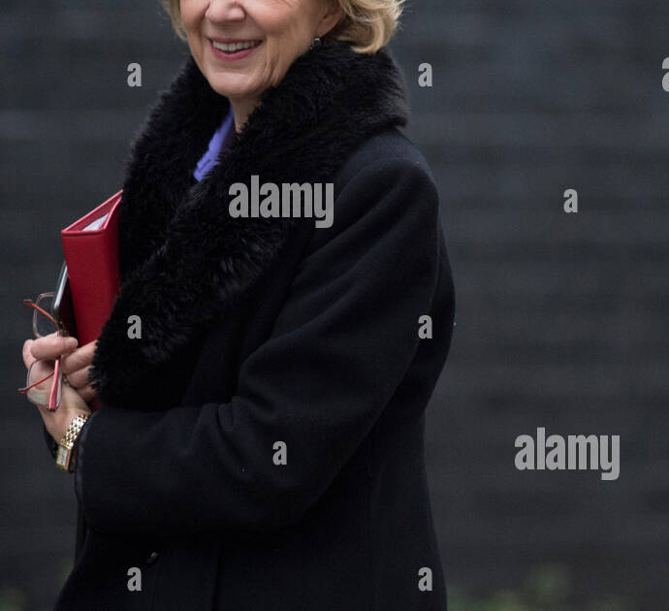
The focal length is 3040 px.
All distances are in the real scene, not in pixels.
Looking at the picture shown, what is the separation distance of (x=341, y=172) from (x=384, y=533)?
1.84ft

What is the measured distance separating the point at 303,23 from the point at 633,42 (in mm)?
6864

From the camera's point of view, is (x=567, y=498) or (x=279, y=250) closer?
(x=279, y=250)

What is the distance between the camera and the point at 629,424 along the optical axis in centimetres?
1161

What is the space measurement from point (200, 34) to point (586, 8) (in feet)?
22.2

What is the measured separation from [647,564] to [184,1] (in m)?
7.07

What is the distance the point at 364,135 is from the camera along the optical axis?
15.3 feet

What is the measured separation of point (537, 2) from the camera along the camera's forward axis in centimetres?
1148

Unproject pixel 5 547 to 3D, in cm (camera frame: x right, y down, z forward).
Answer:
(-120, 88, 1109)

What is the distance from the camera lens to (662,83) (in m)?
11.6

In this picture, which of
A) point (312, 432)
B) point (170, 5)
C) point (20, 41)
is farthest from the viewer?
point (20, 41)

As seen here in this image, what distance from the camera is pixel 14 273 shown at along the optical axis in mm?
11168

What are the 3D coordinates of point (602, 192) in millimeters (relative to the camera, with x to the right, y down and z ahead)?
(1019, -430, 11576)

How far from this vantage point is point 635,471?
11.6m

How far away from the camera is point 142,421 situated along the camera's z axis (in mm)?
4625

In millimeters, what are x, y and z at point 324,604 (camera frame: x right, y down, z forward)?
(-15, 450, 4588)

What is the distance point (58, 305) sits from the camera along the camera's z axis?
199 inches

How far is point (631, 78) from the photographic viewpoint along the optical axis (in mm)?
11554

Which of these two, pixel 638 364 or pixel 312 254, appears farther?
pixel 638 364

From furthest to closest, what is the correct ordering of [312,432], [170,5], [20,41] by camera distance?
[20,41] → [170,5] → [312,432]

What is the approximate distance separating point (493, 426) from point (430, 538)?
22.0ft

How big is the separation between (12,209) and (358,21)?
20.9ft

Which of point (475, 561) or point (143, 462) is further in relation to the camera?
point (475, 561)
